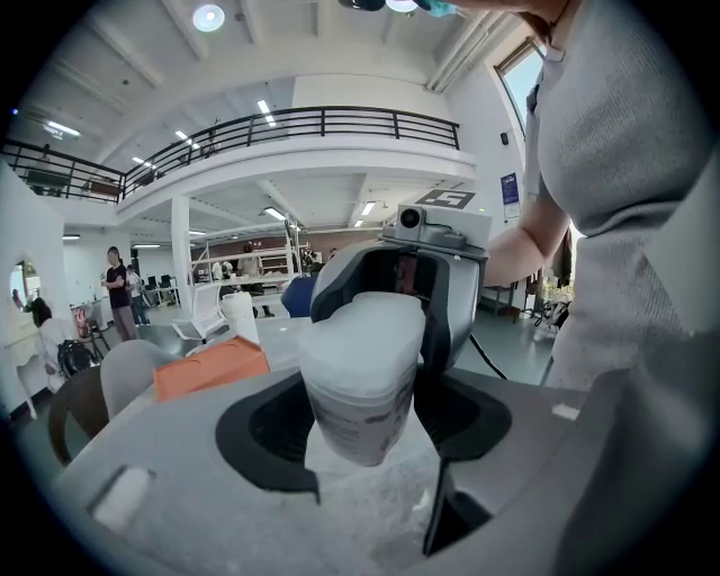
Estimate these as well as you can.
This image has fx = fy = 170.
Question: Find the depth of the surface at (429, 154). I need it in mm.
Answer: Estimated at 2294 millimeters.

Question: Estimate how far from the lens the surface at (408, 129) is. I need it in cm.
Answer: Its depth is about 239.6 centimeters.

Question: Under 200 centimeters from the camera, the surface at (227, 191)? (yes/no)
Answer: no

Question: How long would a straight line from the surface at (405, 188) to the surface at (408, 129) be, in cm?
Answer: Roughly 152.3 centimeters.

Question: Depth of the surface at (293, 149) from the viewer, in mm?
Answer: Estimated at 1976 millimeters.

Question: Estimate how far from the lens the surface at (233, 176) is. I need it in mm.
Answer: 1962 millimeters, roughly.

